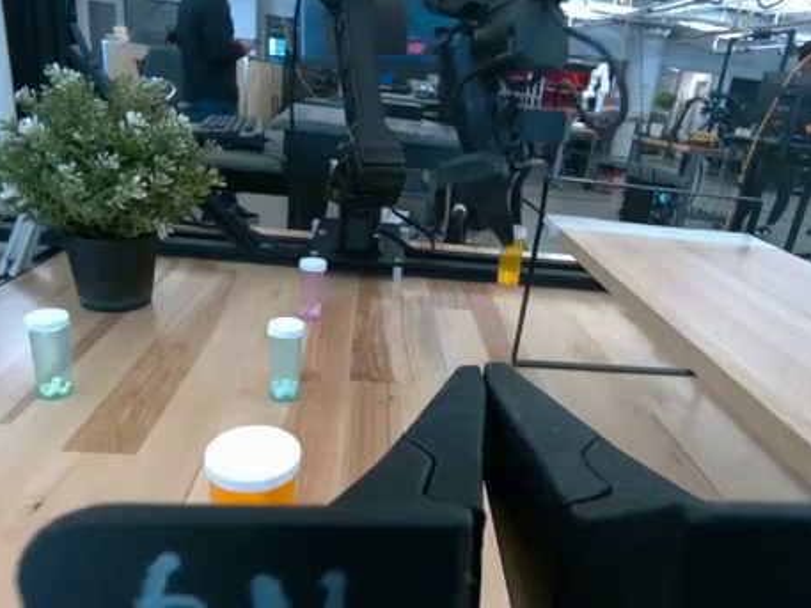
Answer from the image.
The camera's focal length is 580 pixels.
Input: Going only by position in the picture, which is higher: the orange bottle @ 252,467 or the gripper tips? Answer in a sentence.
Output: The gripper tips are higher in the picture.
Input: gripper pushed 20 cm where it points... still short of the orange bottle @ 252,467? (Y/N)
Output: N
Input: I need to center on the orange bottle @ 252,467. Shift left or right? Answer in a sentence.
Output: To line up with the orange bottle @ 252,467, the gripper must shift left.
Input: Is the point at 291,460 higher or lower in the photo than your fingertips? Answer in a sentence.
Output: In the photo, the point at 291,460 appears lower than the fingertips.
